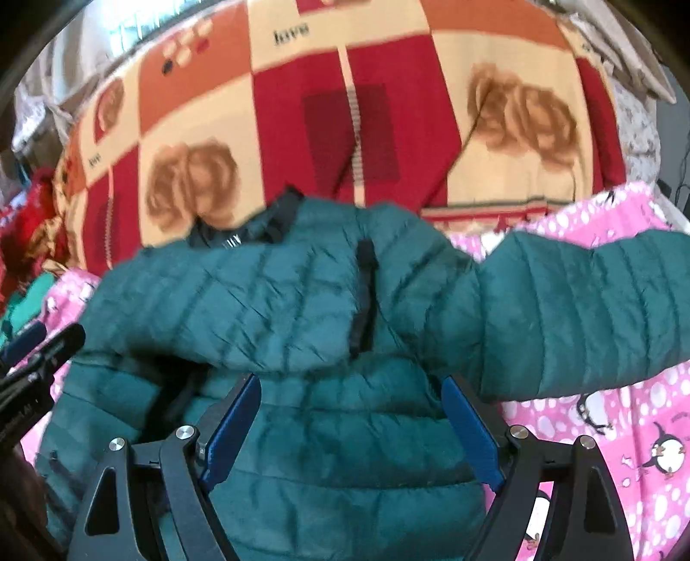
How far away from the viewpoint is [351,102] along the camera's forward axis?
267 mm

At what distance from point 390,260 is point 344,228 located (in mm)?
65

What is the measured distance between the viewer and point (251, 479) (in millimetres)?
128

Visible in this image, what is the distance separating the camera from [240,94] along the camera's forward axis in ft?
0.88

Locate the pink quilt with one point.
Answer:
(604, 431)

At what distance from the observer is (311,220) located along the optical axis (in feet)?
0.94

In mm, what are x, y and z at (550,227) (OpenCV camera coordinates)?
(237, -91, 235)

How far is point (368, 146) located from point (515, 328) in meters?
0.26

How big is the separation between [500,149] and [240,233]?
35.7 centimetres

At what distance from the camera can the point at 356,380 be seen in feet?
0.58

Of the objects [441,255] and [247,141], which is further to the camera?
[247,141]

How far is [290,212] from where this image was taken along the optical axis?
0.29 metres

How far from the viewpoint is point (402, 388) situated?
0.17m

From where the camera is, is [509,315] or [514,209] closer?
[509,315]

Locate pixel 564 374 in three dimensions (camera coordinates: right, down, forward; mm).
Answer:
(150, 48, 134)

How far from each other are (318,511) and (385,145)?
0.36 metres

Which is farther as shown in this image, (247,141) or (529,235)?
(247,141)

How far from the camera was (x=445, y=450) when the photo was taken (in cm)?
13.3
